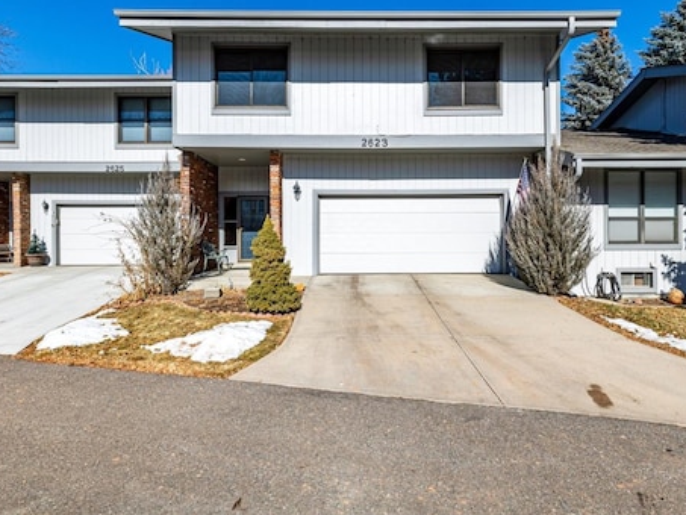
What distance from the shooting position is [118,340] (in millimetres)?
6284

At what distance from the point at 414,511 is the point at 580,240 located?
7.15 metres

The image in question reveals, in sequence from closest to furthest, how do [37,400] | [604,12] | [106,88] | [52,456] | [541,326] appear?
[52,456] < [37,400] < [541,326] < [604,12] < [106,88]

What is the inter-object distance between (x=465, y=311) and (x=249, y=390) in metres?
4.11

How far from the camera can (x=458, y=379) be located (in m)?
4.64

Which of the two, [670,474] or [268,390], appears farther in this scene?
[268,390]

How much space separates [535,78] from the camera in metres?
9.79

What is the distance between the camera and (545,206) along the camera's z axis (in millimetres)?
8123

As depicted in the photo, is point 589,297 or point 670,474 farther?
point 589,297

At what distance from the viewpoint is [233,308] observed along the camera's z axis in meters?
7.64

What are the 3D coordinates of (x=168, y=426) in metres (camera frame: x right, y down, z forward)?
(-1.40, 1.36, 3.78)

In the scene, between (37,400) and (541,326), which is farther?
(541,326)

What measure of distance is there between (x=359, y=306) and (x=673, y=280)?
7.24 meters

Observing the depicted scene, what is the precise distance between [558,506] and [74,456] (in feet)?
10.6

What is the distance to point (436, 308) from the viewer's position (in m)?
7.55

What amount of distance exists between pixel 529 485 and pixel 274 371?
288cm

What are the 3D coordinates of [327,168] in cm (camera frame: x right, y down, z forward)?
(-35, -217, 1077)

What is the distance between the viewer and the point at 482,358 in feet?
17.1

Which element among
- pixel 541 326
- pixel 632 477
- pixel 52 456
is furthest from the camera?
pixel 541 326

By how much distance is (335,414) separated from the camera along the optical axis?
3.91m

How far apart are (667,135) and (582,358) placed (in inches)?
388

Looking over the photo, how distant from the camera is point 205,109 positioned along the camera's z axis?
10.2m

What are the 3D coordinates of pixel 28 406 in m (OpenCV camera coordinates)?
(-2.85, 1.34, 4.29)
